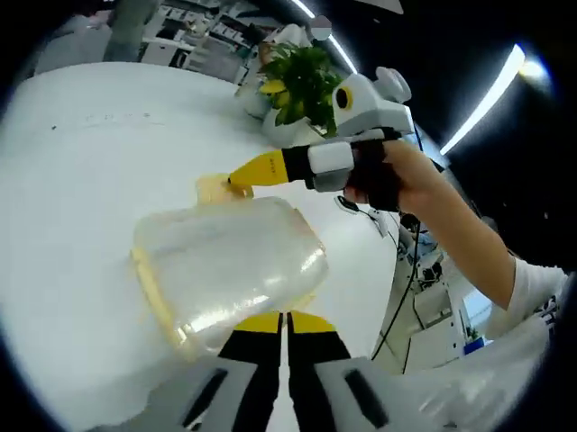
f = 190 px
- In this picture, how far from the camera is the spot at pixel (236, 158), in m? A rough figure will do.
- ~0.36 meters.
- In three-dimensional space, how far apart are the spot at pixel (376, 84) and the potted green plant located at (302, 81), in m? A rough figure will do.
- ~0.33 meters.
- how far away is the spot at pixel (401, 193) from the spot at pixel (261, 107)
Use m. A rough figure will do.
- ~0.59 meters.
